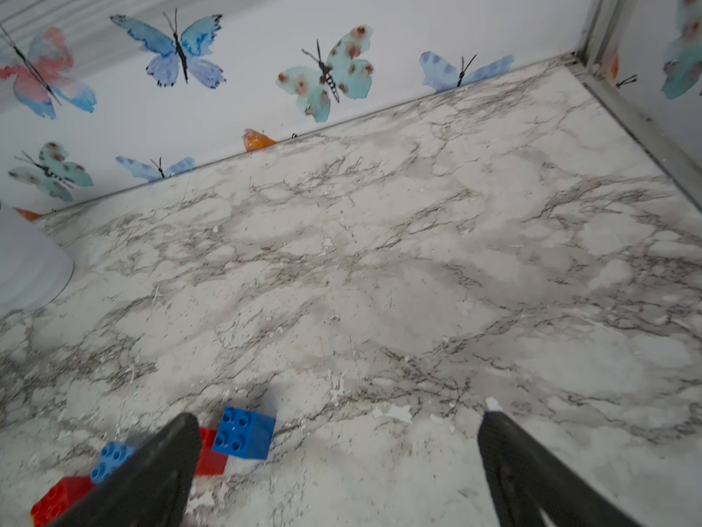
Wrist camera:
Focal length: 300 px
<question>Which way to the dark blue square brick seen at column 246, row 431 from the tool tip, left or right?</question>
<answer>left</answer>
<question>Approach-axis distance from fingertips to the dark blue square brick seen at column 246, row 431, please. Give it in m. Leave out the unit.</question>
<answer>0.095</answer>
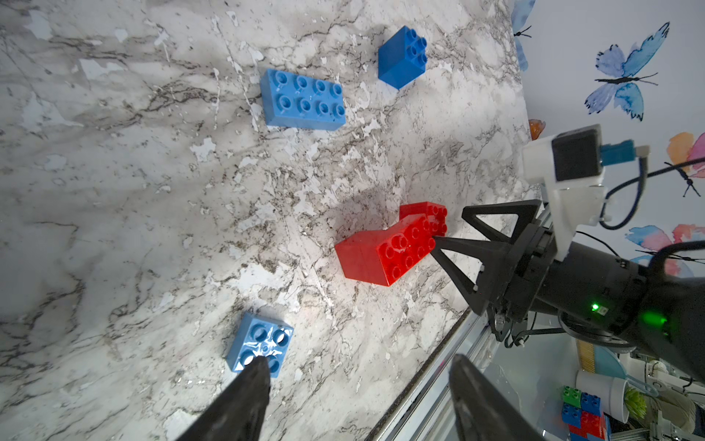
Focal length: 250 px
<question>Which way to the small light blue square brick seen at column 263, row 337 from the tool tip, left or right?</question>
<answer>left</answer>
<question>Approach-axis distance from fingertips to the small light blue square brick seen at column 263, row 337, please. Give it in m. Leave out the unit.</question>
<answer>0.055</answer>
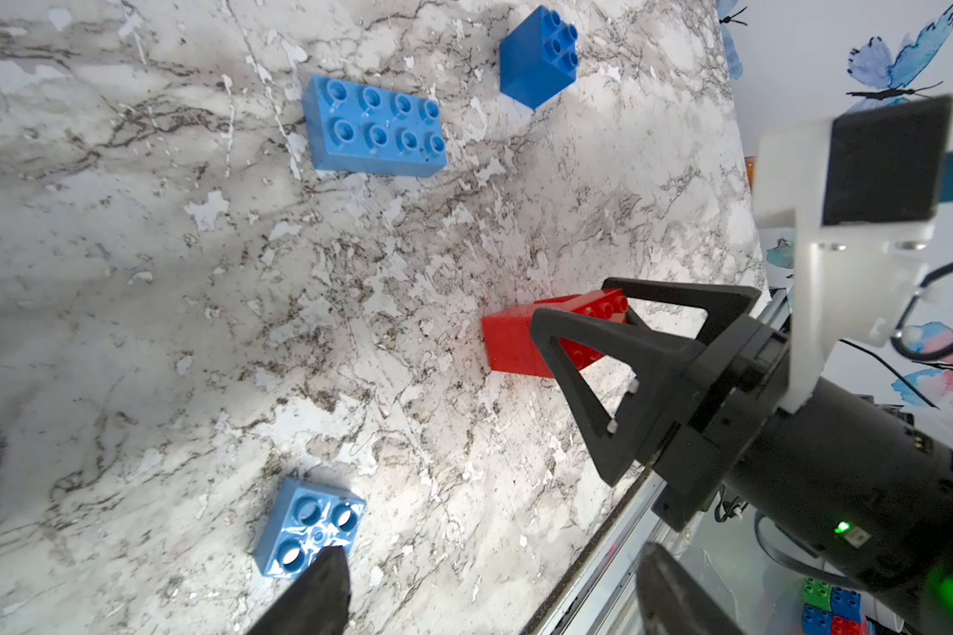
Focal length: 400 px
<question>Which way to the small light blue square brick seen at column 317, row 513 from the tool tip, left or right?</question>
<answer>left</answer>
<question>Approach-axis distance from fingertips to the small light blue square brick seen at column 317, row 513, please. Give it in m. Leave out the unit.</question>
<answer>0.054</answer>
